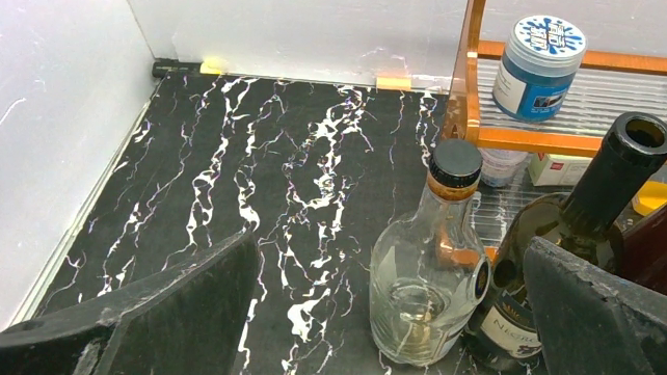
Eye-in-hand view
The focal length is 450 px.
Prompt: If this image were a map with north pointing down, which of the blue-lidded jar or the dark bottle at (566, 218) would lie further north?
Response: the dark bottle

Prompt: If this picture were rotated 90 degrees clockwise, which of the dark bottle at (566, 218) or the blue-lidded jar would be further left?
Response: the dark bottle

